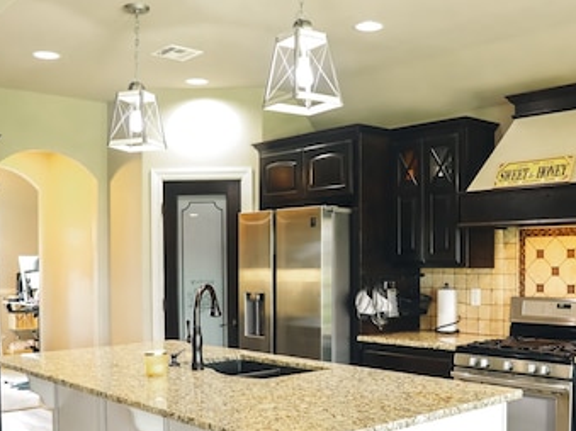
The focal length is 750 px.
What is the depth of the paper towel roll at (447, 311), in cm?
518.8
